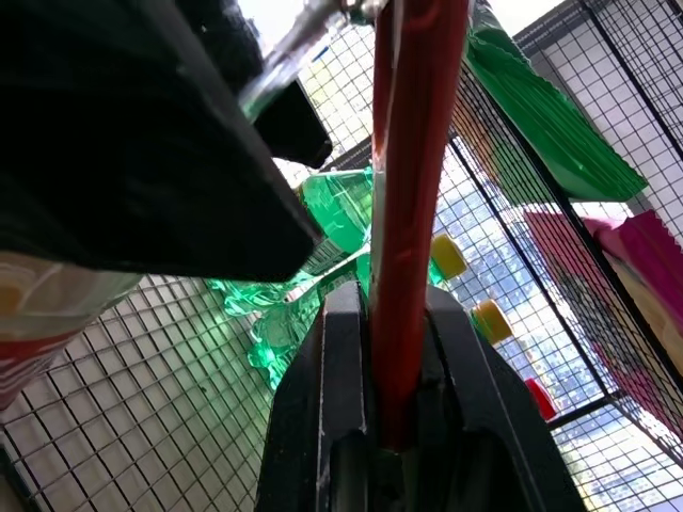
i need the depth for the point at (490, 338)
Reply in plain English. In camera coordinates, the point at (490, 338) has a depth of 294 millimetres.
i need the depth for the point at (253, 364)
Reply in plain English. In camera coordinates, the point at (253, 364) has a depth of 299 millimetres.
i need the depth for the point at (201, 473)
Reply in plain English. In camera coordinates, the point at (201, 473) has a depth of 210 millimetres.
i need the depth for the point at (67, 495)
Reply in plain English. In camera coordinates, the point at (67, 495) has a depth of 151 millimetres.
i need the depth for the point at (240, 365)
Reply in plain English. In camera coordinates, the point at (240, 365) has a depth of 291 millimetres.
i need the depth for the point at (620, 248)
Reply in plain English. In camera coordinates, the point at (620, 248) has a depth of 156 millimetres.
